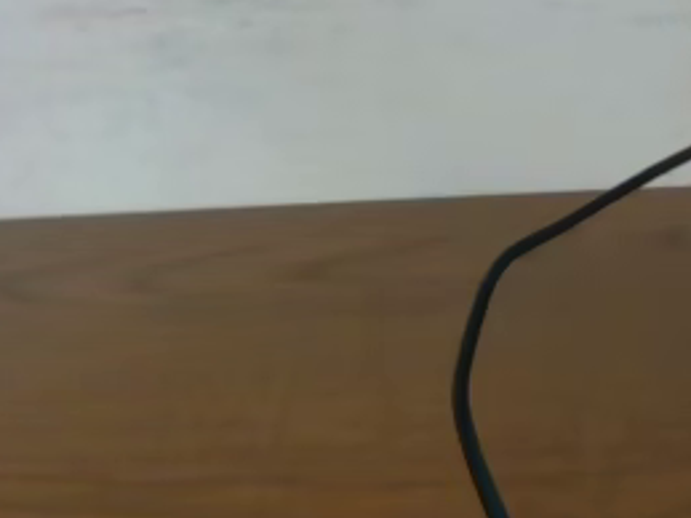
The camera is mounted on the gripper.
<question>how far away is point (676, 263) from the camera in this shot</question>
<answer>Close to 0.496 meters.</answer>
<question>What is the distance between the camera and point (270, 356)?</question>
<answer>Looks like 0.463 meters.</answer>
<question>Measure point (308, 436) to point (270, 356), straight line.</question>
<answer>Looks like 0.075 meters.</answer>
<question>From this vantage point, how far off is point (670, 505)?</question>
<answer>0.320 meters or so.</answer>
